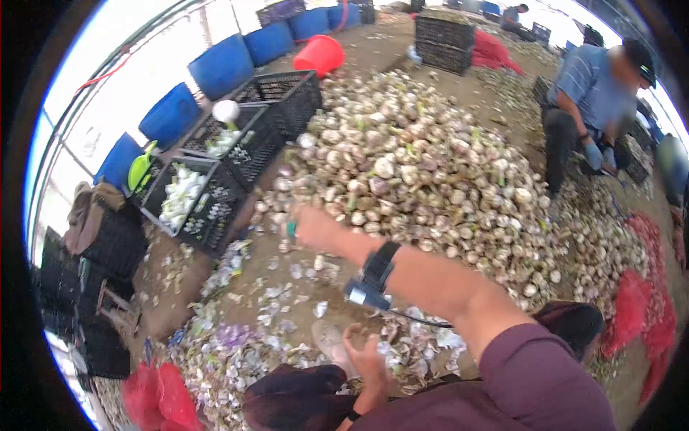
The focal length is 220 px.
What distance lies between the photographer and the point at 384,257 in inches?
11.00

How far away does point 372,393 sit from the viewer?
0.945 feet

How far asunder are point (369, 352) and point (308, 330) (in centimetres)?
41.0

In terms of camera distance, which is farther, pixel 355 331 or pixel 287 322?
pixel 287 322

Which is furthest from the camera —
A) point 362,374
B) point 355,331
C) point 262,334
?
point 262,334

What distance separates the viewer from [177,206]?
25.31 inches

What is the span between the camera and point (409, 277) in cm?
25.9

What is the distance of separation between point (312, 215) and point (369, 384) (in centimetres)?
29.6

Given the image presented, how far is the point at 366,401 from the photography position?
28.1cm

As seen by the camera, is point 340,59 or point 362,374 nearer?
point 362,374

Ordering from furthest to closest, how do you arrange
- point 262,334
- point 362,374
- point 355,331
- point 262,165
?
point 262,165 > point 262,334 > point 355,331 > point 362,374

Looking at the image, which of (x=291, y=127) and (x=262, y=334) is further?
(x=291, y=127)

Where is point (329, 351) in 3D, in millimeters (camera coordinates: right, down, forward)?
(-109, 412, 601)

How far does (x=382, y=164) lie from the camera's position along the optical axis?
671 millimetres

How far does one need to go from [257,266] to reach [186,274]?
0.33m

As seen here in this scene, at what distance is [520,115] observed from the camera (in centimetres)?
115.3

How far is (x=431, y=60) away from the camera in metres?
1.32

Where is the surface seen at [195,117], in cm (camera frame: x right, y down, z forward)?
(-136.3, -82.3, 124.5)

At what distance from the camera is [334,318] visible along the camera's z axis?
2.275 feet

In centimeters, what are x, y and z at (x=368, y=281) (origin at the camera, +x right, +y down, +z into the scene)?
(0.6, 8.2, 28.8)

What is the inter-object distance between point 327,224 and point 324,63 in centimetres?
115.9

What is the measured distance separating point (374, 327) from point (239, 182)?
2.357 feet

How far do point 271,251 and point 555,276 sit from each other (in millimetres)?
1229
